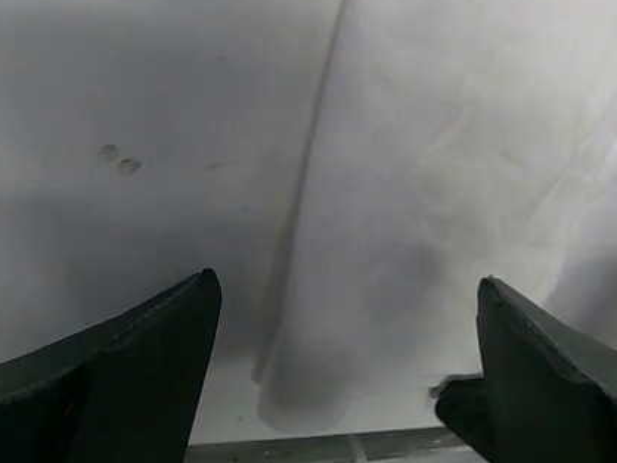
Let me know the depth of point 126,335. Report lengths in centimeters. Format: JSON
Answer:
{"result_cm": 10.3}
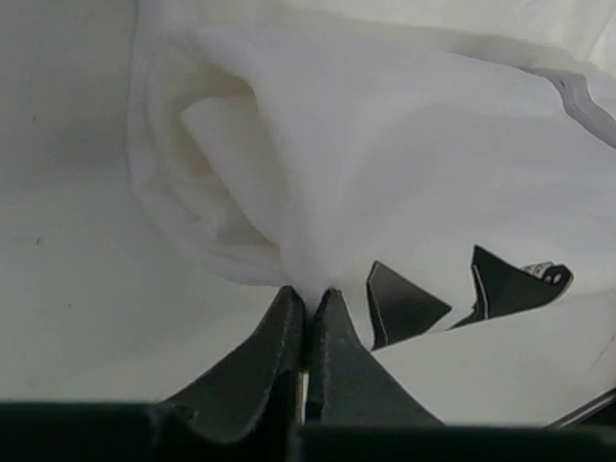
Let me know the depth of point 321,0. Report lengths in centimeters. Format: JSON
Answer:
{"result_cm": 22.1}
